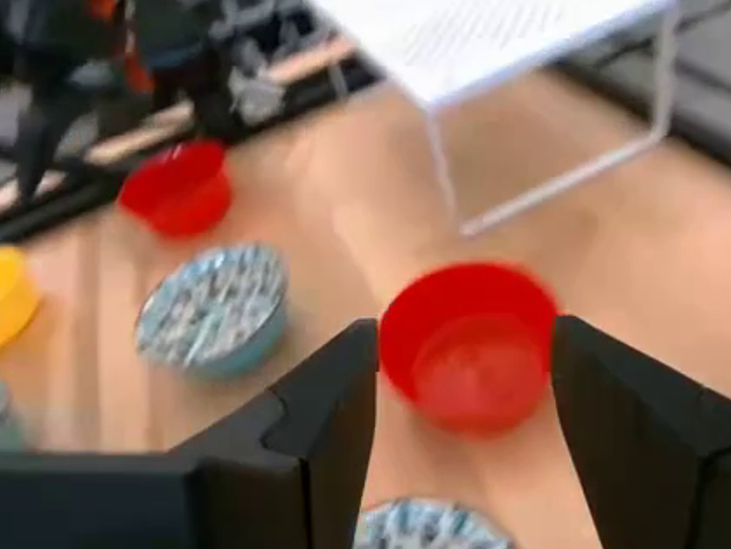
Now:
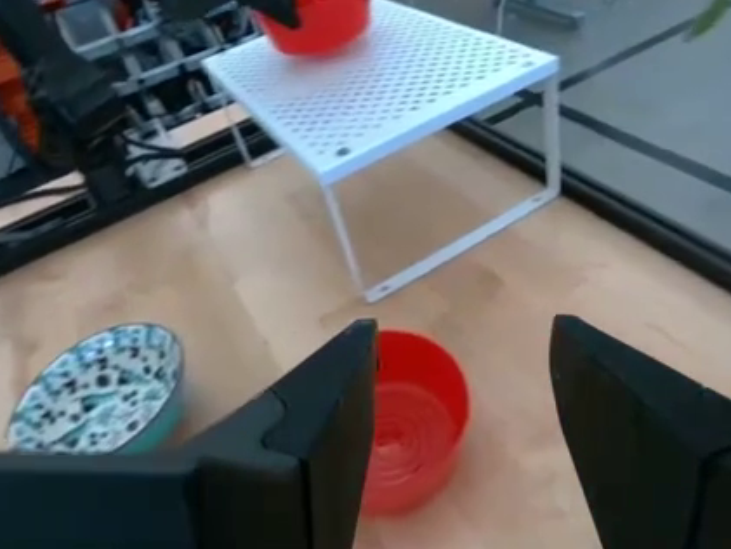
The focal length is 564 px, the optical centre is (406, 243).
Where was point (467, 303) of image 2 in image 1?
[563, 241]
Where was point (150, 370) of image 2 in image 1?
[255, 286]
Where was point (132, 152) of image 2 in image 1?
[233, 86]
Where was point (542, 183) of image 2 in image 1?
[651, 123]
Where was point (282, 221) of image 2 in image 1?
[378, 155]
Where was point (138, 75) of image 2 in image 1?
[233, 15]
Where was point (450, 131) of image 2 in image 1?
[556, 70]
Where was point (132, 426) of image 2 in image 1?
[240, 334]
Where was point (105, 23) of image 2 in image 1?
out of view
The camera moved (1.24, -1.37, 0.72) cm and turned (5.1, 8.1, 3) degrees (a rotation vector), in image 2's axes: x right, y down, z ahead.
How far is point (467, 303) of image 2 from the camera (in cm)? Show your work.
Same point in image 1: (563, 241)
Lens distortion: small
Corrected for the turn = (563, 241) rotated by (-5.1, -8.1, -3) degrees = (481, 285)
Shift in y = 285 - 303 = -18 px
Pixels from centre = 285 - 243 = 42 px
Depth = (focal length × move down - pixels from centre × move ahead) / shift = (564 × (-1.37) - 42 × 0.72) / (-18) = (-772.68 - 30.24) / (-18) = -802.92 / (-18) = 44.6 cm
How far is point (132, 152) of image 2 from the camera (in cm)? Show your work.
Same point in image 1: (233, 86)
Lens distortion: small
Corrected for the turn = (233, 86) rotated by (-5.1, -8.1, -3) degrees = (139, 143)
Shift in y = 143 - 152 = -9 px, too small to triangulate
Depth by eye ≈ 69.1 cm
